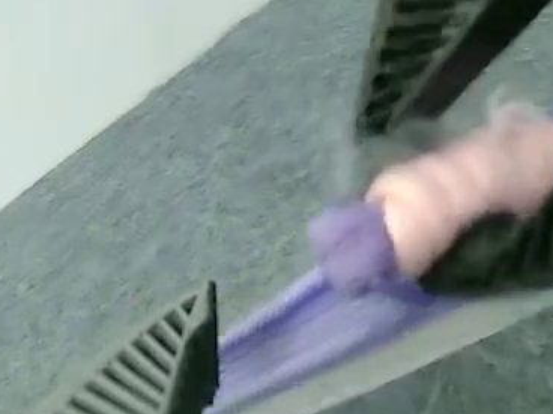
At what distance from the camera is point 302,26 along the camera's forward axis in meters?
0.579

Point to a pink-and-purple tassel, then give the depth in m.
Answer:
(469,194), 0.111 m

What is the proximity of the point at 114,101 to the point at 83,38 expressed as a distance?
60 mm

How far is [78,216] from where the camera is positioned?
49.9 centimetres

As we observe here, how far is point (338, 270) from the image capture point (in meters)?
0.107

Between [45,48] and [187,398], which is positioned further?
[45,48]

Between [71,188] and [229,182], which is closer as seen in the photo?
[229,182]

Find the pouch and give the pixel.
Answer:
(304, 335)

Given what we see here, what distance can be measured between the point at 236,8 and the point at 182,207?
23.7cm

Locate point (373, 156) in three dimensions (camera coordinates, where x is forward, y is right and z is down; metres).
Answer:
(0.118, 0.017, -0.009)

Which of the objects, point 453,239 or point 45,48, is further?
point 45,48

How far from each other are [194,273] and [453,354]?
167 millimetres

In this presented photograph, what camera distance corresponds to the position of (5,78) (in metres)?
0.509

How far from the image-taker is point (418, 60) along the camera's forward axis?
110 millimetres

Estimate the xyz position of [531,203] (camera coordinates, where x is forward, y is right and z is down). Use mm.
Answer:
(116, 43, -1)

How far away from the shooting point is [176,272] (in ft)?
1.389

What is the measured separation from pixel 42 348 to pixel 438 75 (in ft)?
1.208

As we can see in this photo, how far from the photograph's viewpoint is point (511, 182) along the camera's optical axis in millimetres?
114

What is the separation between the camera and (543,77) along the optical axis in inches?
16.91
